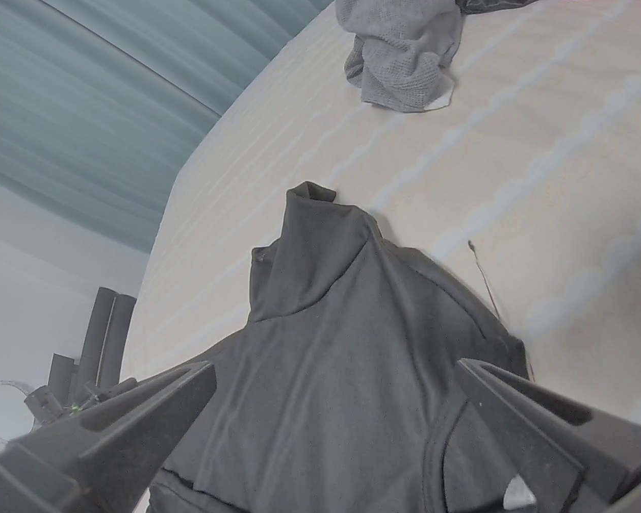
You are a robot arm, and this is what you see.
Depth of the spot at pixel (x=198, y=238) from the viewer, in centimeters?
55.7 cm
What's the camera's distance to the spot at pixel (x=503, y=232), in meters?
0.149 m
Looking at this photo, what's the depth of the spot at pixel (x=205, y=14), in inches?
35.3 in
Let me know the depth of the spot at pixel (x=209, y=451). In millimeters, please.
263 mm
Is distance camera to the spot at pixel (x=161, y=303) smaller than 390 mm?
No
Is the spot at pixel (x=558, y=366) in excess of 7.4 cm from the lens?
Yes
